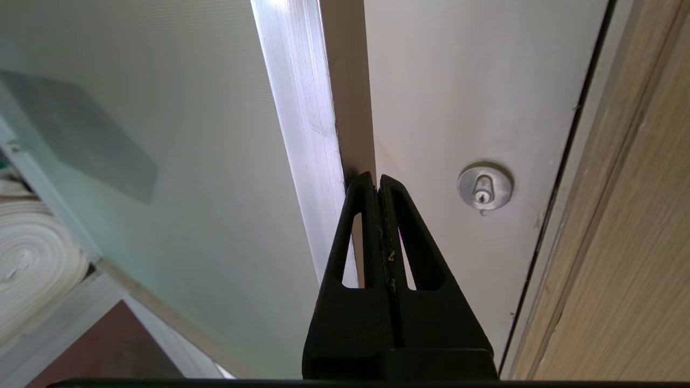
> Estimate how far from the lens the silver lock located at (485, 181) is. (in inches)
It's roughly 12.4 in from the lens.
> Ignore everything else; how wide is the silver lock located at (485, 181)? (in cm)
Something like 4.8 cm.
